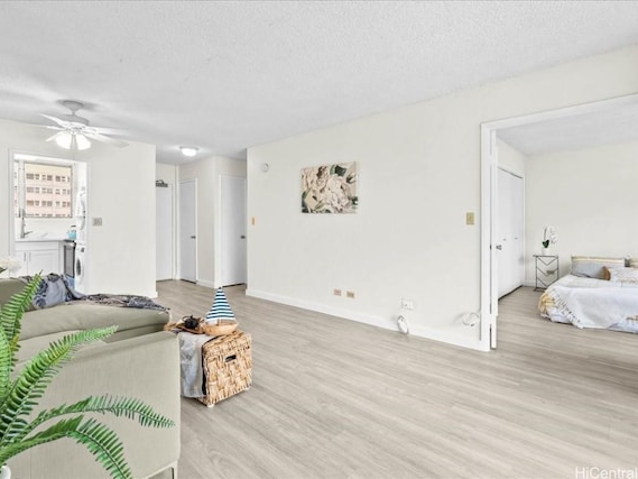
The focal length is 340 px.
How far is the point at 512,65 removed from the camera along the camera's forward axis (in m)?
2.81

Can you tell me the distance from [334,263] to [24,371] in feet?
12.5

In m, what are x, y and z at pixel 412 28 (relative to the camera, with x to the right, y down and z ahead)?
(0.61, -1.38, 2.25)

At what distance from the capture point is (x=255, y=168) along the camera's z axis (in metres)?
5.47

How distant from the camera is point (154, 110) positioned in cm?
367

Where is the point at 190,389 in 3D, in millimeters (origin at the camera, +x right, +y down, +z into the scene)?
(-863, 1003, 2251)

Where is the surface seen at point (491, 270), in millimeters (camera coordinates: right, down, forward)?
(1591, 290, 3205)

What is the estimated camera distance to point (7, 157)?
397 cm

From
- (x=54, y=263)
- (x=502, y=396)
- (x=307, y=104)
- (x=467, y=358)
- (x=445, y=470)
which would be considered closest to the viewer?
(x=445, y=470)

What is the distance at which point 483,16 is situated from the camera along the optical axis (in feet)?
7.01

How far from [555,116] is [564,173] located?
398cm

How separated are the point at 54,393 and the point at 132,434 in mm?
373

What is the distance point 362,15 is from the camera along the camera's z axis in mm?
2102

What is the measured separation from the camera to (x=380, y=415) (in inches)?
82.9

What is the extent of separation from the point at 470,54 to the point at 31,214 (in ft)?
22.8

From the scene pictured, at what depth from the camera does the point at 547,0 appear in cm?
201

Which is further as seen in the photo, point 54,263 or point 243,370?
point 54,263

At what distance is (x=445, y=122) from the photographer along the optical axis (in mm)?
3425

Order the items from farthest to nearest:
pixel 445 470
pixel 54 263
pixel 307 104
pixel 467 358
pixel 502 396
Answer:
pixel 54 263 > pixel 307 104 > pixel 467 358 > pixel 502 396 > pixel 445 470

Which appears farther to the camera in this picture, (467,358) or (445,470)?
(467,358)

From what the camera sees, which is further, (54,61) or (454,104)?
(454,104)

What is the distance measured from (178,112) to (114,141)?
74cm

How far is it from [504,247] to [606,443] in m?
4.11
